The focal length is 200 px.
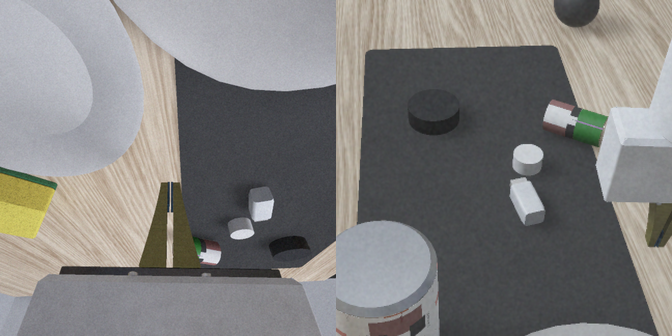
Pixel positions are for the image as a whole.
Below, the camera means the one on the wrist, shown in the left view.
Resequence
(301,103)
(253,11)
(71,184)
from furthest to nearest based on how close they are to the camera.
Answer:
(71,184) > (301,103) > (253,11)

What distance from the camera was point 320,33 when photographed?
0.322ft

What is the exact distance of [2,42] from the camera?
0.106 metres

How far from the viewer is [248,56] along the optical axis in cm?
10.3

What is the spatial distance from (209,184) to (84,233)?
0.625ft

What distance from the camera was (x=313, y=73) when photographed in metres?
0.109

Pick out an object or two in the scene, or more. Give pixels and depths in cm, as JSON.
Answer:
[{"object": "plug", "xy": [260, 203], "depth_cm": 19.8}, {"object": "battery", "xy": [207, 251], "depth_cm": 27.5}, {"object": "cap", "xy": [241, 228], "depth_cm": 24.5}, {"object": "plate", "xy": [66, 87], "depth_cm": 12.4}]

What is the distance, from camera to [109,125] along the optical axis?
0.136 m

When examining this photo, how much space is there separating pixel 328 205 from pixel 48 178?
306 mm

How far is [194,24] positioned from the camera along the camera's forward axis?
93mm

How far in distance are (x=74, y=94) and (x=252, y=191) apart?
179 mm

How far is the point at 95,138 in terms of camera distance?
0.145 m

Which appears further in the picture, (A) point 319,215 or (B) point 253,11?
(A) point 319,215

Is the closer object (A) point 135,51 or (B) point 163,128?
(A) point 135,51

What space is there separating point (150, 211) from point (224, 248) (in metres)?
0.165

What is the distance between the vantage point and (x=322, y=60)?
10.5cm

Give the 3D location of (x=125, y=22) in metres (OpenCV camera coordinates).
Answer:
(-0.022, -0.074, 0.104)

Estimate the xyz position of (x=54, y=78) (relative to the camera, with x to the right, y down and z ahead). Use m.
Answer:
(-0.067, -0.053, 0.120)
